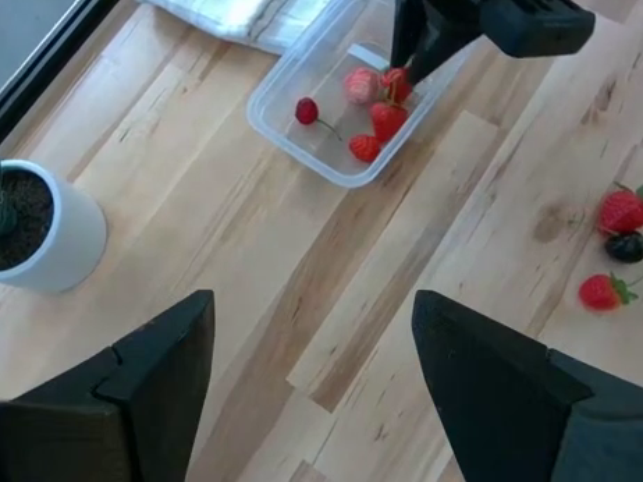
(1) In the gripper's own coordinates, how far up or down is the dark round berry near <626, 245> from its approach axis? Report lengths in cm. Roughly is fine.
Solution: It's 7cm down in the gripper's frame.
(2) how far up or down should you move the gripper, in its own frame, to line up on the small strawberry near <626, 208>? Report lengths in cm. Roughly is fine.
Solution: The gripper should go 4cm down.
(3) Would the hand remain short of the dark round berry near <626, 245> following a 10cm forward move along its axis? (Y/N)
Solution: Y
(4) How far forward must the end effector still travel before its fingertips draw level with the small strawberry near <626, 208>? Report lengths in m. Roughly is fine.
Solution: 0.23m or so.
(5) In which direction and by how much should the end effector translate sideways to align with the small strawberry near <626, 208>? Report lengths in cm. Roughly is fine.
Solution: From here, 25cm right.
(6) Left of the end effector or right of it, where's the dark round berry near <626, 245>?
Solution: My answer: right.
